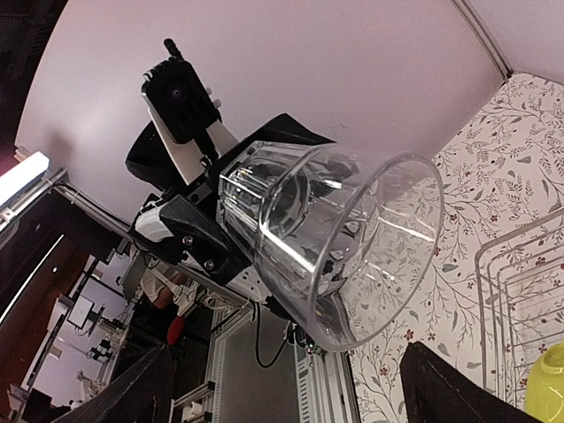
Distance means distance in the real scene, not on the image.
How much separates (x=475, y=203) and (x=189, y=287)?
1.343 meters

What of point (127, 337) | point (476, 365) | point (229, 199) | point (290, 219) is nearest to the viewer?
point (290, 219)

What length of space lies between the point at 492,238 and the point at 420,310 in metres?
0.176

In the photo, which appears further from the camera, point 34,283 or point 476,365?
point 34,283

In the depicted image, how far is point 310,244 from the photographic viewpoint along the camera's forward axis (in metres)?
0.100

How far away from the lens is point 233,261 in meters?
0.159

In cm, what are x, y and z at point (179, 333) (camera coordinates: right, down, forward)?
(-90.3, 107.1, 241.1)

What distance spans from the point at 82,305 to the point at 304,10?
147.21 inches

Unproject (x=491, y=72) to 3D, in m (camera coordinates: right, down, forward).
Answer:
(0.543, -0.360, 0.593)

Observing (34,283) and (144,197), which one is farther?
(34,283)

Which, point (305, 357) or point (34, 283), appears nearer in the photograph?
point (305, 357)

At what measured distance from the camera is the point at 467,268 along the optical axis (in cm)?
43.5

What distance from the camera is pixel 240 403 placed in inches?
27.37

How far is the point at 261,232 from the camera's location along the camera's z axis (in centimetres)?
12.3

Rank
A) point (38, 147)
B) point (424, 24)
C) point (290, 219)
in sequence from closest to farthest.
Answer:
point (290, 219), point (424, 24), point (38, 147)

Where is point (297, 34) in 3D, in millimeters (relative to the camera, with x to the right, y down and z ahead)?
(34, -374, 566)

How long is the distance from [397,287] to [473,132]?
63.5 centimetres

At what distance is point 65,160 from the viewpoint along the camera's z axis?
67.6 centimetres

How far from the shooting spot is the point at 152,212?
455 millimetres

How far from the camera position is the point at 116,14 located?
505mm

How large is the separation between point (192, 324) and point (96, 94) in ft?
8.564

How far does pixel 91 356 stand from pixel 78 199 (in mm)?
3172

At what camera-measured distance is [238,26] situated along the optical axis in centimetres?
55.1
